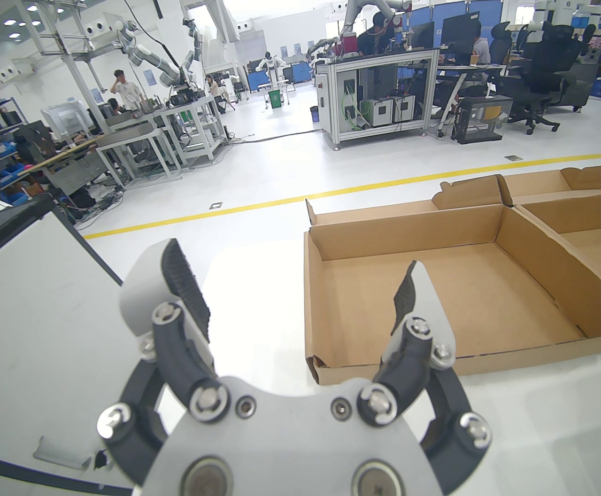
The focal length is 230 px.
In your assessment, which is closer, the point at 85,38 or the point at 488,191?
the point at 488,191

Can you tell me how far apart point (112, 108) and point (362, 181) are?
4078mm

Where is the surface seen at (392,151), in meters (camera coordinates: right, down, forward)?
(1.163, -1.170, 2.584)

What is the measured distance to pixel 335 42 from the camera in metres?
2.667

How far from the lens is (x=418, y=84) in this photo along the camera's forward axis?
2.730 meters

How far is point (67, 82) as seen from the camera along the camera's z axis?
3369 millimetres

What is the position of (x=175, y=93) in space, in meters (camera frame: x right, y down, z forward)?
(-1.838, -2.460, 3.370)

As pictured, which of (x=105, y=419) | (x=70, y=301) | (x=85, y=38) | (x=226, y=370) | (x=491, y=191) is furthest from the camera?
(x=85, y=38)

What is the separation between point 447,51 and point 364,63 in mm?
1097

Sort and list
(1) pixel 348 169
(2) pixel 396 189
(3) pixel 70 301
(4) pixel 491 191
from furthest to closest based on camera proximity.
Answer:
(1) pixel 348 169, (2) pixel 396 189, (3) pixel 70 301, (4) pixel 491 191

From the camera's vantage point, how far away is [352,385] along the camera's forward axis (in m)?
0.064

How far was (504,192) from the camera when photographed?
1.119ft

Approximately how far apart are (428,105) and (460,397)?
361.7cm

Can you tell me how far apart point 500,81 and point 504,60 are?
294 mm

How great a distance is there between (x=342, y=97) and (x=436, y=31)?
1561 mm

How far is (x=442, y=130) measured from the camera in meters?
2.748

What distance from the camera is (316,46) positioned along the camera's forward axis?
3473 mm

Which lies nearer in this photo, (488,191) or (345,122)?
(488,191)

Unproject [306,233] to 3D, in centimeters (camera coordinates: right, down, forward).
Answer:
(2.2, -2.8, 36.6)

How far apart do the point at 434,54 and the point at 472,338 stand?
346.7 centimetres

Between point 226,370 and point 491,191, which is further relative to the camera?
point 491,191

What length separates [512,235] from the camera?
1.055ft

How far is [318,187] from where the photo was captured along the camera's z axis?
2.235m
